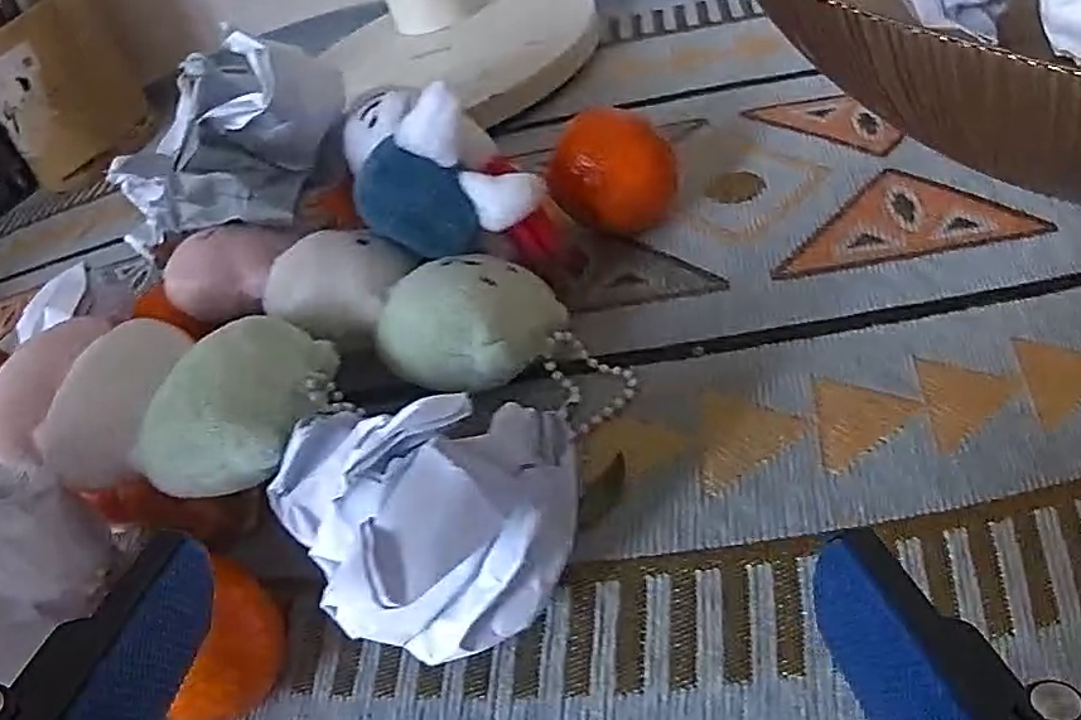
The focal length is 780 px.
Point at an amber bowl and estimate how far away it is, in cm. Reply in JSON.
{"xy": [1066, 134], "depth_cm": 13.1}
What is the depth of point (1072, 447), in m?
0.14
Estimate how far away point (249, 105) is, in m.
0.21
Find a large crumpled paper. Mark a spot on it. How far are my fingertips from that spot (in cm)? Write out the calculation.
Where the fingertips would meet: at (514, 536), depth ≈ 12.9 cm
Large crumpled paper: at (437, 536), depth ≈ 13.1 cm
Forward = object depth - fingertip depth = 13.1 - 12.9 = 0.2 cm
Right of the fingertips ≈ -1.3 cm
Down from the fingertips ≈ 0.1 cm
Straight-line distance = √(forward² + right² + down²) = √(0.2² + (-1.3)² + 0.1²) = 1.3 cm
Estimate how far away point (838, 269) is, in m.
0.20
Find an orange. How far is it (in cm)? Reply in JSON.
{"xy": [235, 650], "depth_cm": 14.6}
